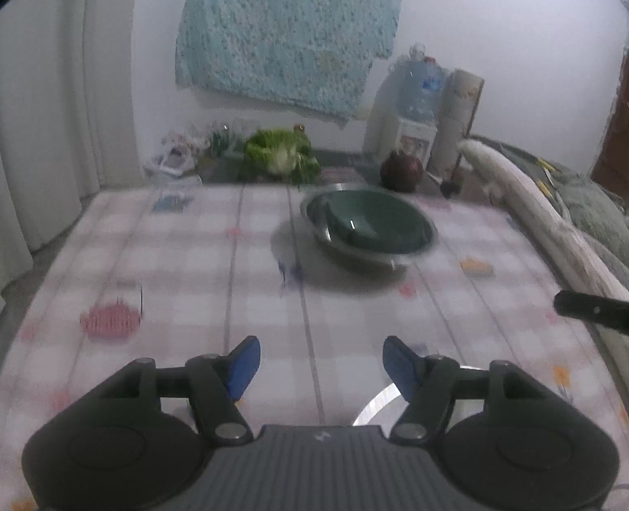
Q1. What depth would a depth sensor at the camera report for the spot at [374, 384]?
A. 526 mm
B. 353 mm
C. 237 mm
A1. C

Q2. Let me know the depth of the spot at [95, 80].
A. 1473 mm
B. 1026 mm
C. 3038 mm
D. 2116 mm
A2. B

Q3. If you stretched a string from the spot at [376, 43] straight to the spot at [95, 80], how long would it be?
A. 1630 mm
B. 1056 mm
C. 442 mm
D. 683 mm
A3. A

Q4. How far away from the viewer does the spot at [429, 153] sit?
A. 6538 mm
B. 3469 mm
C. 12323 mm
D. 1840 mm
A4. D

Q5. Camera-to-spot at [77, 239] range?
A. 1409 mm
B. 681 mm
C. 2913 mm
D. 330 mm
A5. D

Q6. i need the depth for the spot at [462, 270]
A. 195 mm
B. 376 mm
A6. B

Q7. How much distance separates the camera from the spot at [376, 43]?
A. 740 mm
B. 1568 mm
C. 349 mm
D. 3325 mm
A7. B

